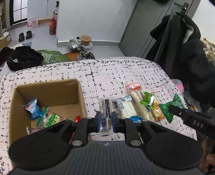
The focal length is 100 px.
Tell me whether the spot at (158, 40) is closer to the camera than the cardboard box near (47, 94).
no
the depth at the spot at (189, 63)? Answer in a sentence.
The distance between the lens and the spot at (189, 63) is 325 millimetres.
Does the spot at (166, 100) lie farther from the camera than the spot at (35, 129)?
yes
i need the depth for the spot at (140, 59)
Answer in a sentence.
The camera is separated from the spot at (140, 59) by 478 millimetres.
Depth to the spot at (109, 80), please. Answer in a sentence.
Along the camera's viewing axis, the spot at (109, 80) is 339 millimetres out.
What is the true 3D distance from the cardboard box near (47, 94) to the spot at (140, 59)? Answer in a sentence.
The vector from the cardboard box near (47, 94) to the spot at (140, 59) has a length of 448 millimetres.
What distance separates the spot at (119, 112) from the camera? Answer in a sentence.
Looking through the camera, the spot at (119, 112) is about 270 millimetres away.
